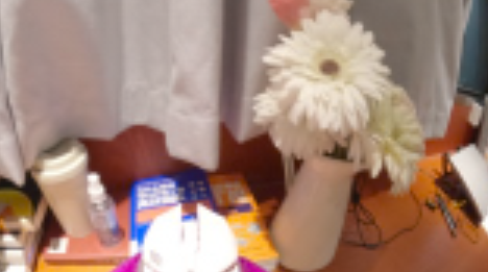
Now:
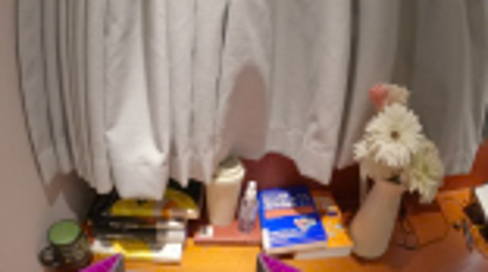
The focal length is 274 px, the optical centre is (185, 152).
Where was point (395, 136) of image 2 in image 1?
[331, 69]
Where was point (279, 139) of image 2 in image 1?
[143, 104]
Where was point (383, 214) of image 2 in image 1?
[322, 209]
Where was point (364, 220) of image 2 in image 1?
[294, 217]
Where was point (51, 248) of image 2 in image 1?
out of view
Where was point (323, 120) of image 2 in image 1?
[184, 57]
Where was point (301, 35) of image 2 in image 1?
out of view
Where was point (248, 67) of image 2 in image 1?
out of view
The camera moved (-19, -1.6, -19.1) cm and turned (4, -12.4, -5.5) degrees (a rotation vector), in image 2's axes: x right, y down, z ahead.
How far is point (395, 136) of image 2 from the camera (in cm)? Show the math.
In image 1: (331, 69)
Lens distortion: too large to triangulate
Depth ≈ 36.6 cm
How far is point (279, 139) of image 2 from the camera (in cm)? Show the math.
In image 1: (143, 104)
Lens distortion: too large to triangulate
Depth ≈ 62.0 cm
